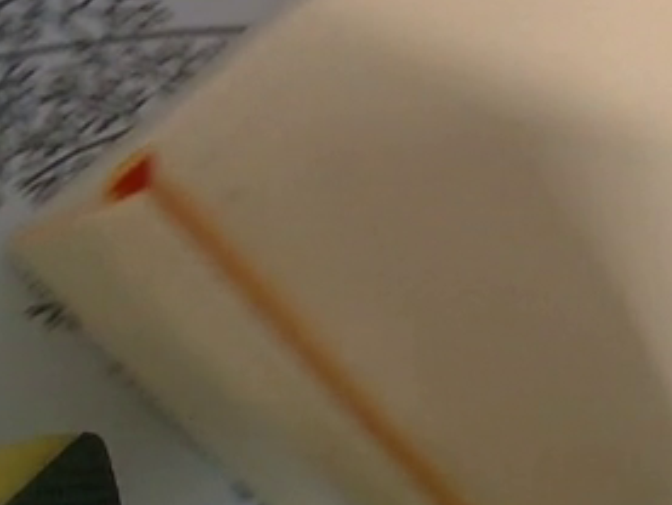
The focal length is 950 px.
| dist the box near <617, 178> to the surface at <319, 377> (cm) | 4 |
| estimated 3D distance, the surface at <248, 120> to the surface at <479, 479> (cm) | 4 |
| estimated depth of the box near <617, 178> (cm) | 10 |
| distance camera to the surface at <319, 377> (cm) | 8 |
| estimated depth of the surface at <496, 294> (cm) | 9 |
